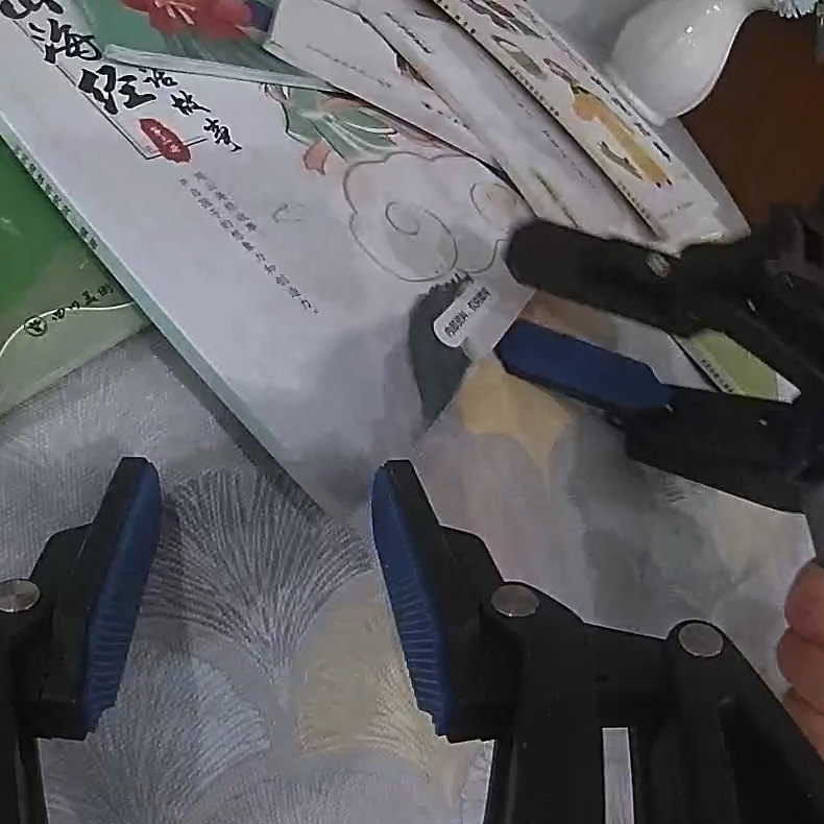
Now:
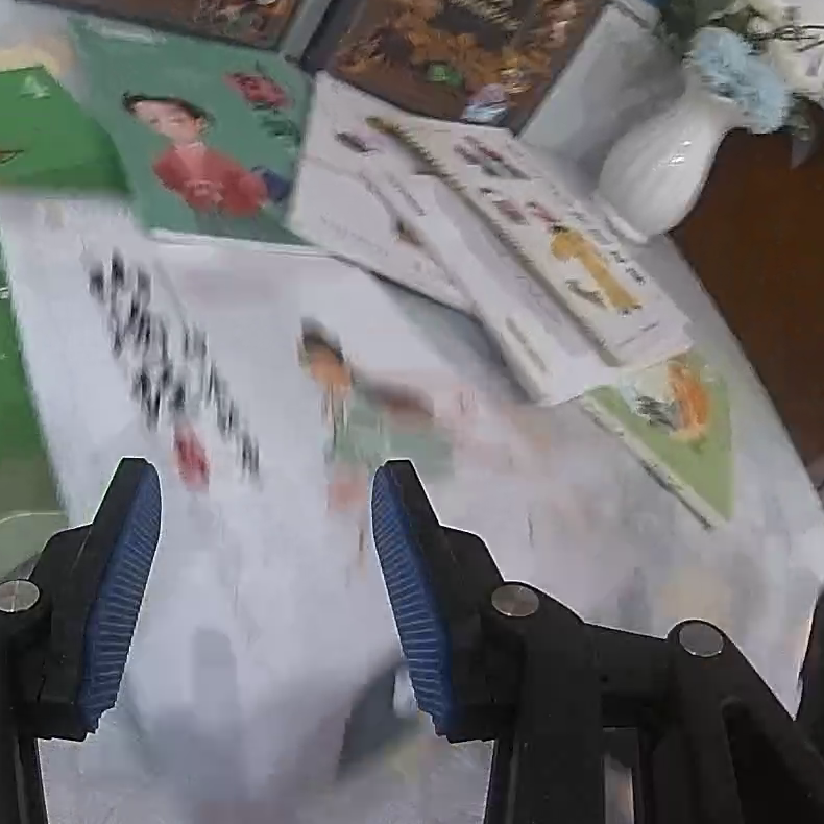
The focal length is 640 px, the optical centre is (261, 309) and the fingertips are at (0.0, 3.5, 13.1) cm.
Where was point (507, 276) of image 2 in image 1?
[529, 127]
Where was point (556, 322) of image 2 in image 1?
[588, 183]
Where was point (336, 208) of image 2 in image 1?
[329, 38]
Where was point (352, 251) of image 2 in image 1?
[349, 84]
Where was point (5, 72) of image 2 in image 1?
out of view
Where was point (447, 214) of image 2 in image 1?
[458, 56]
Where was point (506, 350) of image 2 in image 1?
[534, 204]
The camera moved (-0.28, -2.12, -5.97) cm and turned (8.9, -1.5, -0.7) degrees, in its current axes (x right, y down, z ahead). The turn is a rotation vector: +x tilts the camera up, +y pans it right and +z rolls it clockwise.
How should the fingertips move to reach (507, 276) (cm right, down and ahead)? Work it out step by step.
In image 1: (529, 127)
Lens distortion: too large to triangulate
Depth ≈ 33.1 cm
Right of the camera ≈ 13.4 cm
Down from the camera ≈ -1.8 cm
Offset = (right, down, depth) − fingertips = (13.4, -1.8, 33.1) − (0.0, 3.5, 13.1) = (13.4, -5.3, 20.0) cm
Between the fingers? no
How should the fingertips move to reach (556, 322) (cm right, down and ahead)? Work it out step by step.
In image 1: (588, 183)
Lens distortion: too large to triangulate
Depth ≈ 31.7 cm
Right of the camera ≈ 15.8 cm
Down from the camera ≈ 0.7 cm
Offset = (right, down, depth) − fingertips = (15.8, 0.7, 31.7) − (0.0, 3.5, 13.1) = (15.8, -2.8, 18.6) cm
Between the fingers? no
